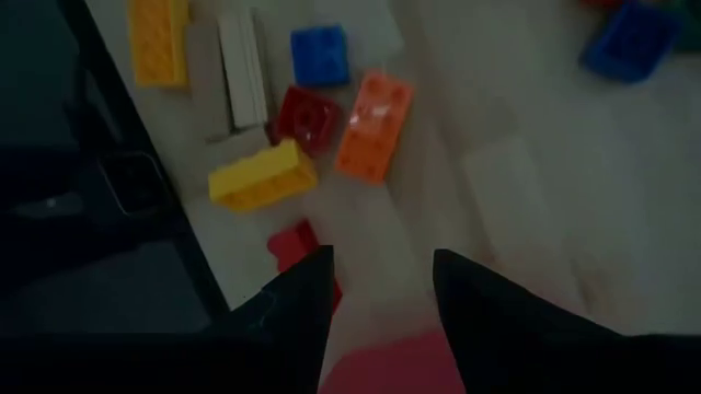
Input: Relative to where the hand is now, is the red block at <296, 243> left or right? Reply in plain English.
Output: With respect to the fingers, the red block at <296, 243> is located on the left.
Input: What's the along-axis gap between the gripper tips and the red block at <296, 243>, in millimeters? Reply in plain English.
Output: The approach depth from the fingertips to the red block at <296, 243> is about 108 mm.
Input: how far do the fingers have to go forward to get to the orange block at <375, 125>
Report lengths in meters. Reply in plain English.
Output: In the pointing direction, the distance still to close between the jaws and the orange block at <375, 125> is 0.126 m.
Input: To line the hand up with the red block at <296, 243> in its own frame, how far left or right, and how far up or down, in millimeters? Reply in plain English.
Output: Aligning the claw with the red block at <296, 243> in gripper coordinates takes 48 mm left and 51 mm down.
